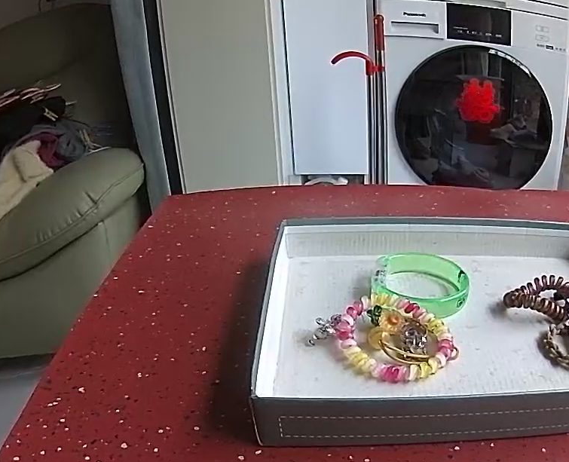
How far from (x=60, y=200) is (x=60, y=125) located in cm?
36.0

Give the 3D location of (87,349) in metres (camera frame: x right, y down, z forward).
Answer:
(-0.147, 0.081, 0.313)

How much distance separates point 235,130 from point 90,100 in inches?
21.23

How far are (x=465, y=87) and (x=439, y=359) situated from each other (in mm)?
1218

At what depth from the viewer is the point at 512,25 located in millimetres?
1161

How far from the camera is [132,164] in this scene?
1124 mm

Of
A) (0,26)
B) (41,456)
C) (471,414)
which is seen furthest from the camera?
(0,26)

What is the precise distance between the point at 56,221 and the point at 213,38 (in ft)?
1.799

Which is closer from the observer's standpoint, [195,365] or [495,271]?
[195,365]

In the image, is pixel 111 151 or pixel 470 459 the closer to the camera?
pixel 470 459

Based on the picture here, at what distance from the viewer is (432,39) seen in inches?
48.25

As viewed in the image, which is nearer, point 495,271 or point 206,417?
point 206,417

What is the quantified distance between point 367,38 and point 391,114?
24.3 centimetres

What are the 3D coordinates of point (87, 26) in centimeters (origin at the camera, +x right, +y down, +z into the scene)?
(-65.4, -74.0, 139.2)

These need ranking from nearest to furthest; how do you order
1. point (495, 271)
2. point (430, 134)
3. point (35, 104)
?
point (495, 271), point (35, 104), point (430, 134)

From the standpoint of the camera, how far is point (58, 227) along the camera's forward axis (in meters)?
0.887

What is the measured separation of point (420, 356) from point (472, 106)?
3.994 feet

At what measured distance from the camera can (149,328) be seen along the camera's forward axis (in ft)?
1.092

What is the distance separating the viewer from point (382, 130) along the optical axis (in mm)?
1176

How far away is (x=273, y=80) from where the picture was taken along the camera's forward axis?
1.077 metres

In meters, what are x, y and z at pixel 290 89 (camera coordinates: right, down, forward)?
(0.017, -0.439, 1.387)

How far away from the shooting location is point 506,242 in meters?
0.380

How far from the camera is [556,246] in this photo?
37.5 centimetres
